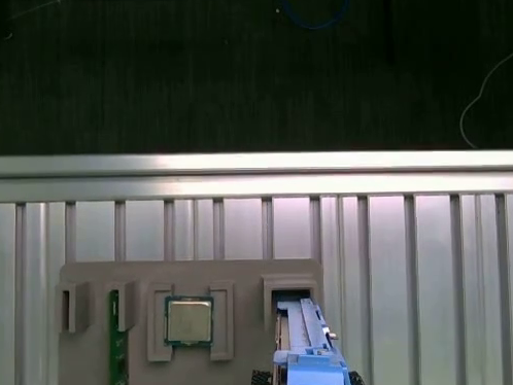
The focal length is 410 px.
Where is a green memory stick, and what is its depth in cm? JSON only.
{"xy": [115, 363], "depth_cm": 29.7}
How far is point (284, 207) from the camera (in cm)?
33.6
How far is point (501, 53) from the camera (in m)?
1.211
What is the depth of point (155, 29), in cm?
115.2
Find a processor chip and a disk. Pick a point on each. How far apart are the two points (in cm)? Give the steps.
Processor chip: pixel (190, 319), depth ≈ 30.8 cm
Disk: pixel (311, 374), depth ≈ 13.0 cm
Difference across the image ≈ 8.5 cm
Depth difference = 30.8 - 13.0 = 17.8 cm
Straight-line distance = sqrt(difference across the image^2 + depth difference^2) = sqrt(8.5^2 + 17.8^2) = 19.7 cm
